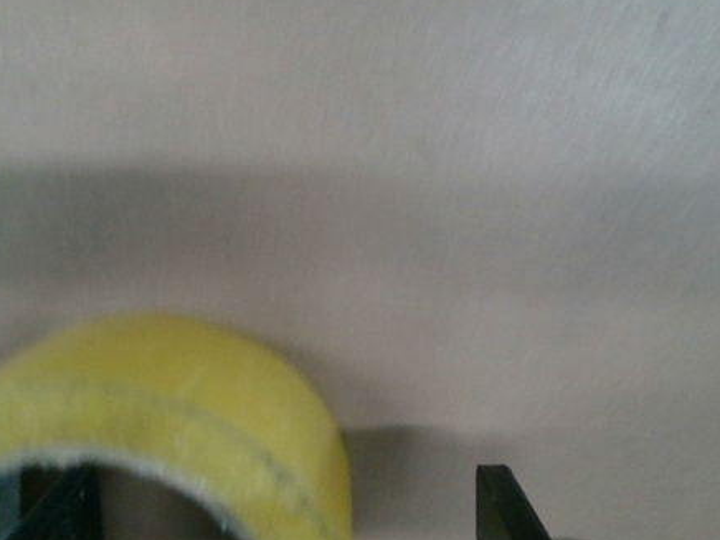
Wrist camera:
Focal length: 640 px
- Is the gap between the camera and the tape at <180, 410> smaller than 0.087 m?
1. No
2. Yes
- 1
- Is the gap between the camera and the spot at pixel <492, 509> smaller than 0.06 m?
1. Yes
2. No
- 2
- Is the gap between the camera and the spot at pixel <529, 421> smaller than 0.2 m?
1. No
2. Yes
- 2
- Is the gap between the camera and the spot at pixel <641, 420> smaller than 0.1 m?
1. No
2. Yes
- 1
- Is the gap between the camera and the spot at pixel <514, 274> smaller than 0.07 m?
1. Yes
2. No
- 2
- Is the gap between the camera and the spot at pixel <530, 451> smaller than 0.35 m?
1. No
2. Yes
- 2
